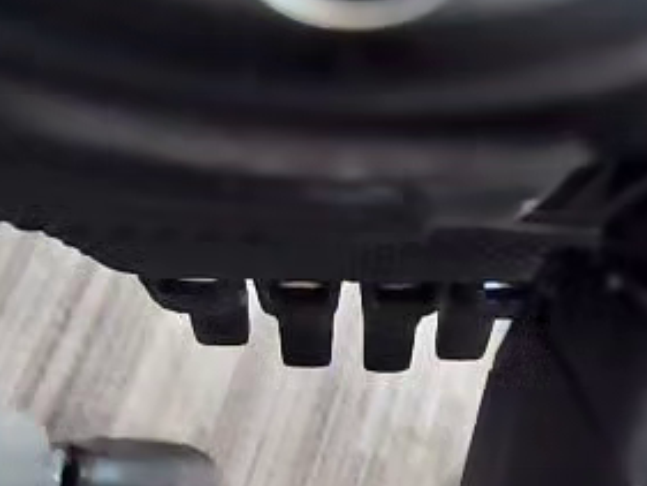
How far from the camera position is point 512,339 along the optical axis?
0.075m

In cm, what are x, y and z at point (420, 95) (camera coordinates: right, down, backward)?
(0.7, -1.0, -5.2)

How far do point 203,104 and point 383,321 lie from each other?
0.083m

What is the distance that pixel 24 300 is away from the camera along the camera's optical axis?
1.966ft

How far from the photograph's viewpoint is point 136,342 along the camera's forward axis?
23.78 inches

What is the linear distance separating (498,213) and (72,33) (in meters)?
0.035

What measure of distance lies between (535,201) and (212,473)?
21.81 inches

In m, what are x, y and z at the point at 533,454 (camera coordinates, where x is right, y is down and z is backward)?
(0.019, 0.019, -0.058)

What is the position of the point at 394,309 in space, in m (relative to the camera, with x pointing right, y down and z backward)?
(0.013, 0.012, -0.123)

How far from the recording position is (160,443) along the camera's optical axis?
1.717ft

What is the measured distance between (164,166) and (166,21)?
0.011m

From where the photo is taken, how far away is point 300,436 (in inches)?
23.74

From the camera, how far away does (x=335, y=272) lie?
89 millimetres

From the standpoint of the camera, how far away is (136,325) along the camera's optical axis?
60.9 centimetres

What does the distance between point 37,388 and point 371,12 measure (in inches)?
23.48

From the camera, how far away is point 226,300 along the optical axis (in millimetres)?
125

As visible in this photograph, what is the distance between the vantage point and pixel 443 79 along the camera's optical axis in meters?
0.052
